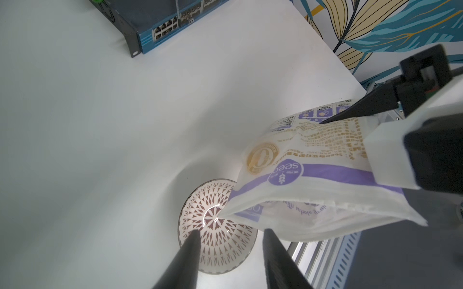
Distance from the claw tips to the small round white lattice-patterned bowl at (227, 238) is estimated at 18.5 cm.
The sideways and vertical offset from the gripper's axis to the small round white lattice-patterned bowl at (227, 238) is 0.5 cm left and 15.4 cm down.
